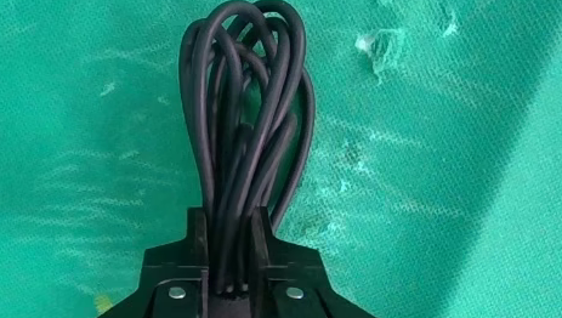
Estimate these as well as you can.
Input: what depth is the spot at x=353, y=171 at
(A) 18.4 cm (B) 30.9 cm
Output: (A) 18.4 cm
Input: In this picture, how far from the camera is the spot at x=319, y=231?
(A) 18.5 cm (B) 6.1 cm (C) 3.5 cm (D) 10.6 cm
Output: (A) 18.5 cm
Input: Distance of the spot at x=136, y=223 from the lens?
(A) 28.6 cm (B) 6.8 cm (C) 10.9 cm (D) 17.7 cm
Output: (D) 17.7 cm
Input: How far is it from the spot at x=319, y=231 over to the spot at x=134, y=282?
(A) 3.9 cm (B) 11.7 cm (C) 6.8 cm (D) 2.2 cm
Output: (C) 6.8 cm
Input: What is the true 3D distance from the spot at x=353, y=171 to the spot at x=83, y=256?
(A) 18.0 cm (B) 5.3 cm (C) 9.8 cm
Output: (C) 9.8 cm
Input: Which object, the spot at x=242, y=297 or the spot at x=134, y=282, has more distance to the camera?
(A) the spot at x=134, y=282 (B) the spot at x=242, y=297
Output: (A) the spot at x=134, y=282
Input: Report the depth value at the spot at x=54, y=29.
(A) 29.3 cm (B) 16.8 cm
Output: (B) 16.8 cm
